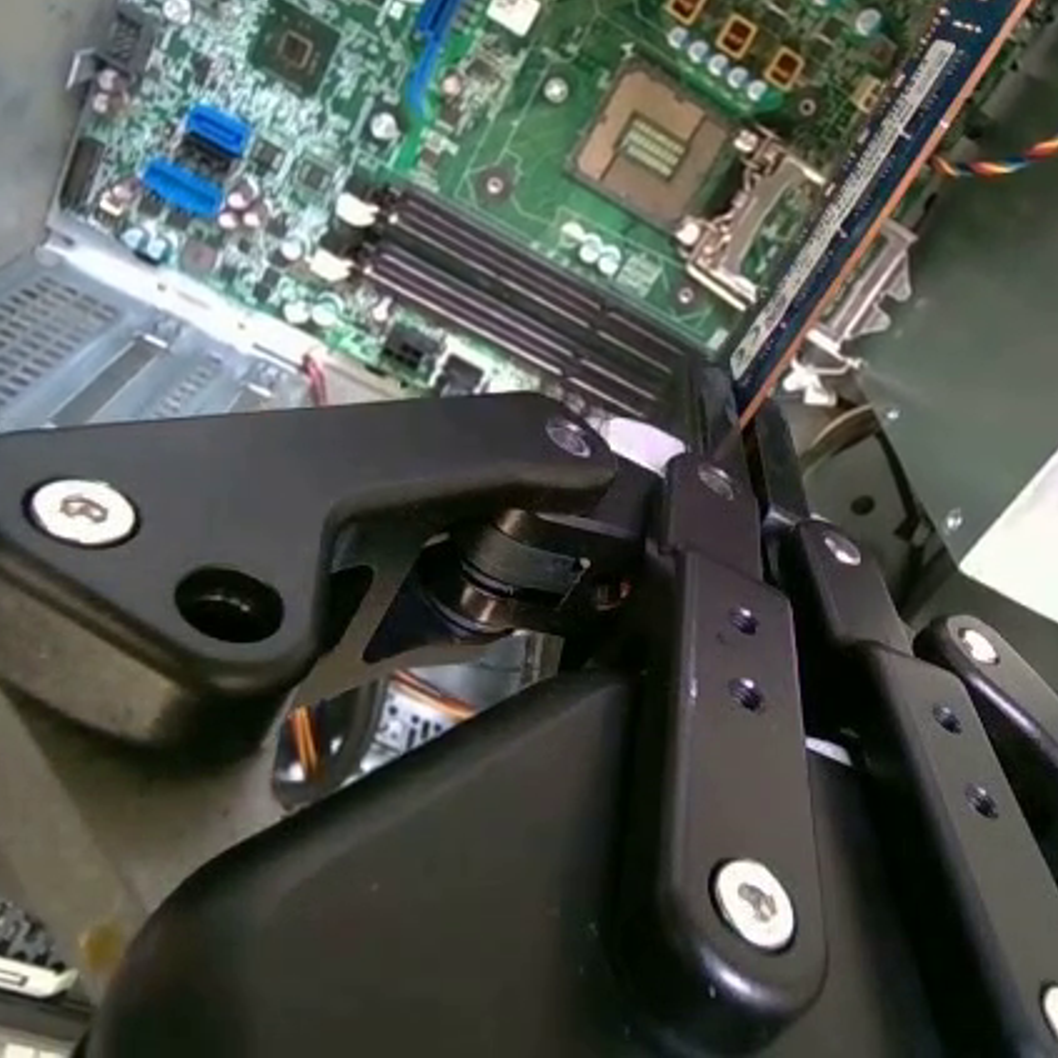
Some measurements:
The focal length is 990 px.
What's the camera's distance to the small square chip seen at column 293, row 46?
Roughly 0.303 meters.
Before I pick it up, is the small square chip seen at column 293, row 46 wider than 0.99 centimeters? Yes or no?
Yes.
